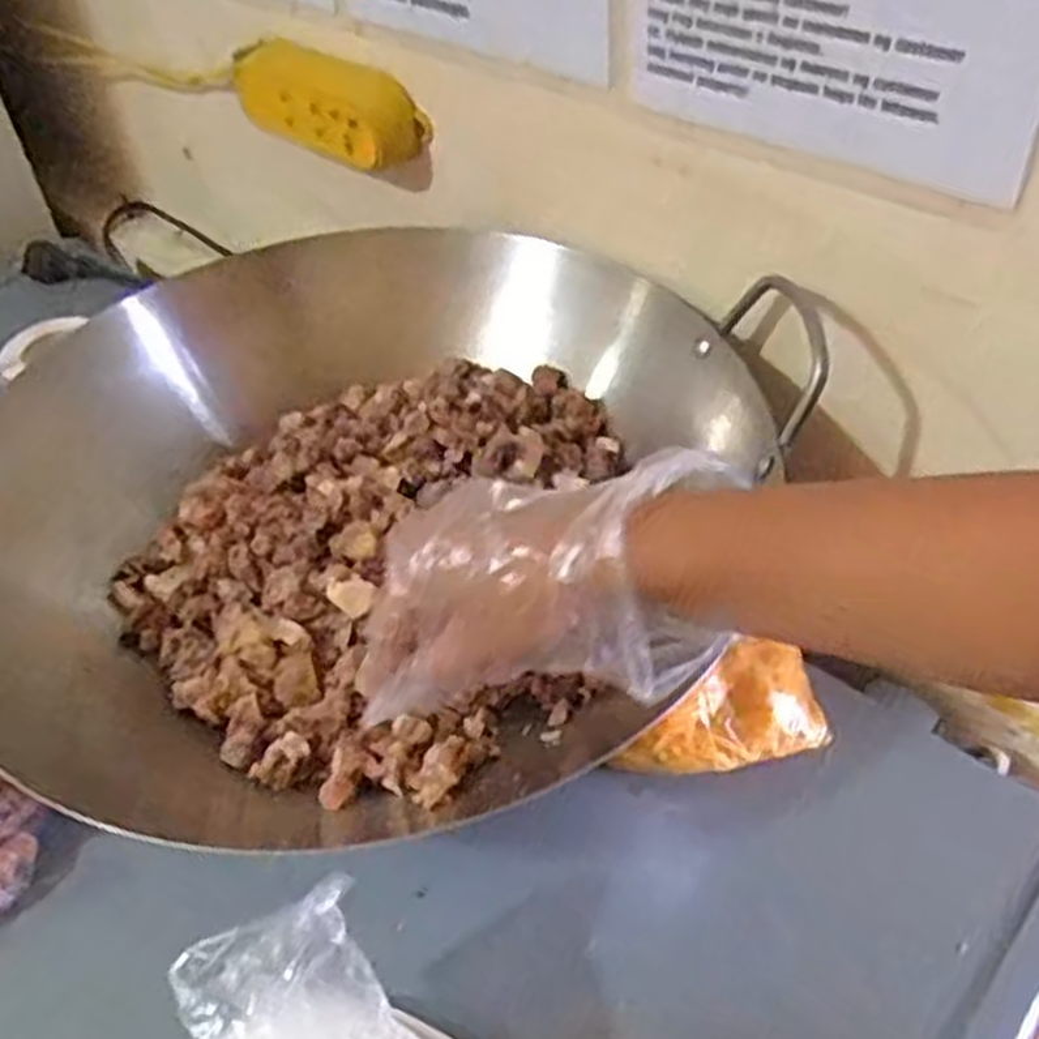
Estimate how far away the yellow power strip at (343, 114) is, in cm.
71.7
